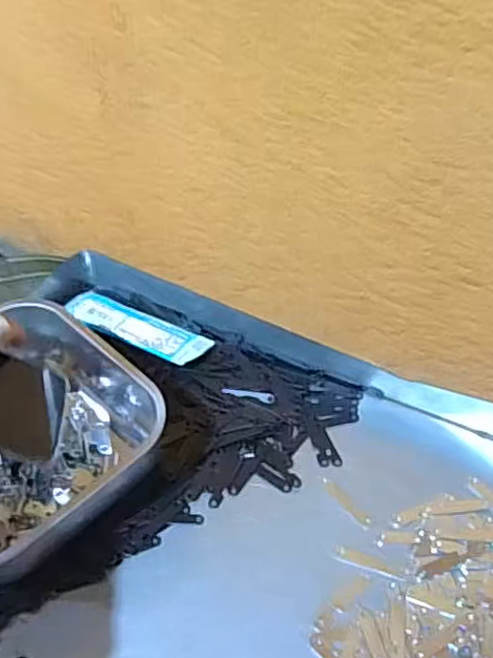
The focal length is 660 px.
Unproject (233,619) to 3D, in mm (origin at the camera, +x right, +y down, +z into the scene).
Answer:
(-9, 192, 409)

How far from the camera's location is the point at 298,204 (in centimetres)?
142.4

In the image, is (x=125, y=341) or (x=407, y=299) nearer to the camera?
(x=125, y=341)

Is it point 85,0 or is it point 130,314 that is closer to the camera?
point 130,314

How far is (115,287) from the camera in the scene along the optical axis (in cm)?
63.2

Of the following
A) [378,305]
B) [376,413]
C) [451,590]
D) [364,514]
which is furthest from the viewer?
[378,305]

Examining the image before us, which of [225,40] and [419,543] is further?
[225,40]

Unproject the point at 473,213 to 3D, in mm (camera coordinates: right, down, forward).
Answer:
(413, -199, 1238)

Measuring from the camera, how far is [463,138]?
3.850 feet

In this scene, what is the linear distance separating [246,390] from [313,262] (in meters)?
0.97

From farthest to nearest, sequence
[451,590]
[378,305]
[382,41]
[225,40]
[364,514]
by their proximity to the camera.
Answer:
[378,305] > [225,40] > [382,41] > [364,514] > [451,590]

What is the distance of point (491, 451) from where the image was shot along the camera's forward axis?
19.97 inches

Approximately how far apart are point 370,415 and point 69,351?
0.24 m

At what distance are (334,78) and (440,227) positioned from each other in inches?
12.61

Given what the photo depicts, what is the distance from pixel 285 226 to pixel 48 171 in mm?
648

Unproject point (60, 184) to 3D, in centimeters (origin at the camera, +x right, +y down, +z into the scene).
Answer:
(-45.1, -33.5, 175.5)

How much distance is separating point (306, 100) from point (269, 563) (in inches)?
40.10

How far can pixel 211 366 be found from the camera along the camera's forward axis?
560mm

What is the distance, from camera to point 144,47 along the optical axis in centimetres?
139.3

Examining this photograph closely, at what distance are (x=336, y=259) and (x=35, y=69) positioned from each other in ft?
2.48

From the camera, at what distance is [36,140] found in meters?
1.71

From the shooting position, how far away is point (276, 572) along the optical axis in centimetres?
43.6

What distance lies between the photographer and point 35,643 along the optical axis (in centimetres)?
40.2
